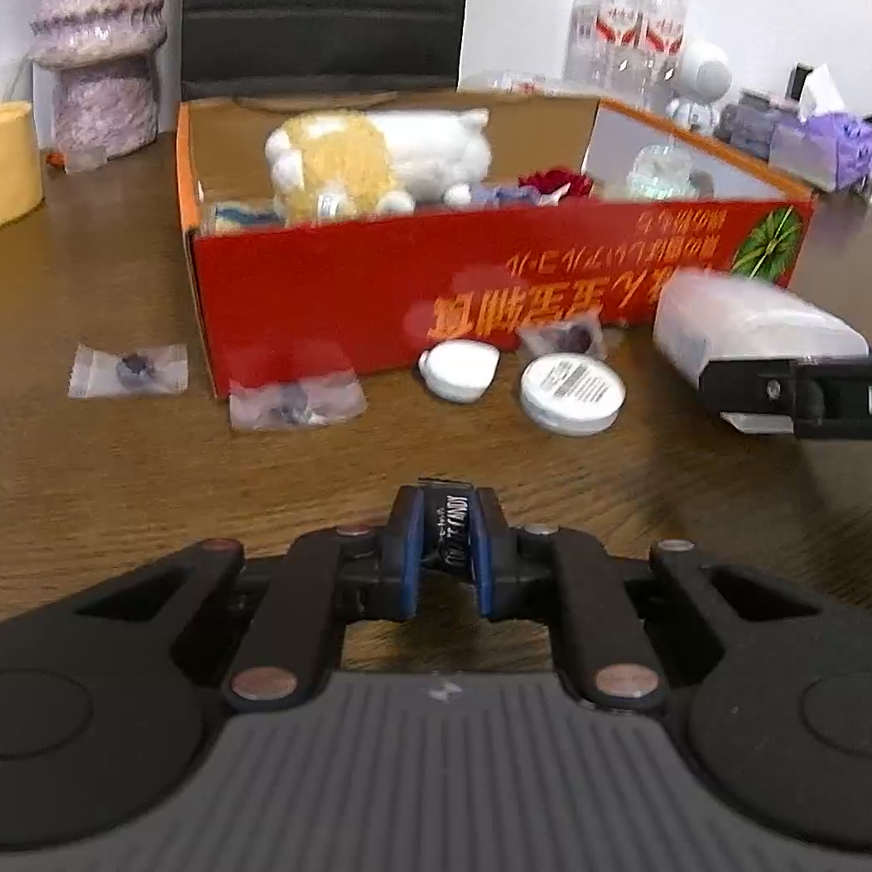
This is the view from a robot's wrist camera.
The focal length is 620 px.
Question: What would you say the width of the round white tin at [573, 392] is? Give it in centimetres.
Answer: Measured across, the round white tin at [573, 392] comes to 4.1 cm.

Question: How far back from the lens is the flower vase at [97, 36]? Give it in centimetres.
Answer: The camera sees the flower vase at [97, 36] at a depth of 41.4 cm.

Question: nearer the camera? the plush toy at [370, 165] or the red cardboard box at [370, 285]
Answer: Weighing the plush toy at [370, 165] against the red cardboard box at [370, 285] for camera distance, the nearer is the red cardboard box.

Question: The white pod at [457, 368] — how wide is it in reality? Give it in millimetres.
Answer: The estimated width of the white pod at [457, 368] is 30 mm.

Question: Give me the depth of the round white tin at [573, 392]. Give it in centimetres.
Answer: Relative to the camera, the round white tin at [573, 392] sits at a depth of 23.7 cm.

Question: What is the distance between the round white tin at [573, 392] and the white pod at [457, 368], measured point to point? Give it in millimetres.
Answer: The straight-line distance between the round white tin at [573, 392] and the white pod at [457, 368] is 46 mm.

